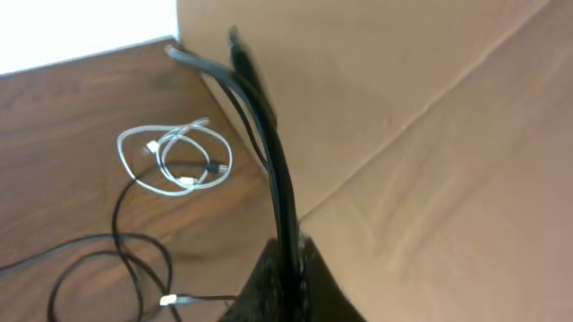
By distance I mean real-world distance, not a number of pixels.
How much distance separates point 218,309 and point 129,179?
0.22m

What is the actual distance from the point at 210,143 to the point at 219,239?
0.504 feet

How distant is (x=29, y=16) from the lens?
1.280 feet

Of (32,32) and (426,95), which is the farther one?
(32,32)

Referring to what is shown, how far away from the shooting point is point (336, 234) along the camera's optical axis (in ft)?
1.18

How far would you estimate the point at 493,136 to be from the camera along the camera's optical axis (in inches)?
6.43

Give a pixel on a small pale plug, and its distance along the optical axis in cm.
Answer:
(175, 300), 35.8 cm

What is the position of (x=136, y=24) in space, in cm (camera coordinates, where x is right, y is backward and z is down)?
(-25.0, -48.9, -22.9)

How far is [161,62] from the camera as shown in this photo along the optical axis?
517 mm

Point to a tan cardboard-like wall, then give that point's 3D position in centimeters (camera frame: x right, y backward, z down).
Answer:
(430, 134), at (9.9, -19.6, -1.7)

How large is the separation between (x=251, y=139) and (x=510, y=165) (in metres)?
0.37

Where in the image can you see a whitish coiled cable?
(175, 161)

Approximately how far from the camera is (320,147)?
12.23 inches

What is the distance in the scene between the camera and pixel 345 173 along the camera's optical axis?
0.29 metres

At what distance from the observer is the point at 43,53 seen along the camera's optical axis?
17.24 inches

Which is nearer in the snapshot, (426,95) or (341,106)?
(426,95)

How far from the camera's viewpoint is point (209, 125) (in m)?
0.48

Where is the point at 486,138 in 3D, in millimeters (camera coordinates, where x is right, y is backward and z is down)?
(118, -167, -12)

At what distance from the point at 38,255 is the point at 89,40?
33.0cm

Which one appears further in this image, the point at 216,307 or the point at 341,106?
the point at 216,307
